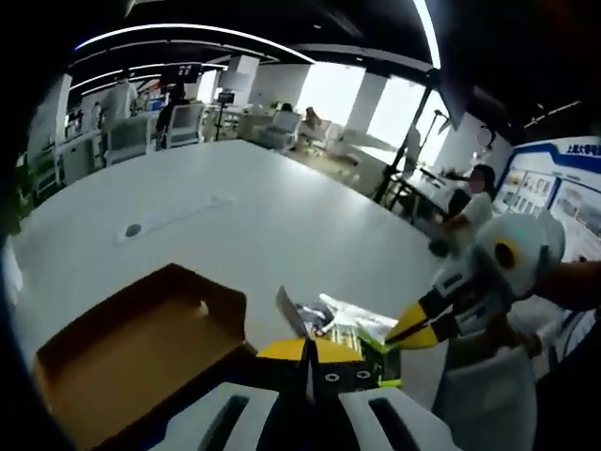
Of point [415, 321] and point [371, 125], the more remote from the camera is point [371, 125].
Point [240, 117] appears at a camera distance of 280 centimetres.
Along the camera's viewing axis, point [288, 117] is 245 centimetres out.
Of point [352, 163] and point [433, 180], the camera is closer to point [433, 180].
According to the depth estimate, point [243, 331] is 14 centimetres from the camera.
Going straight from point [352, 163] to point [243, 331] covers 421 centimetres.
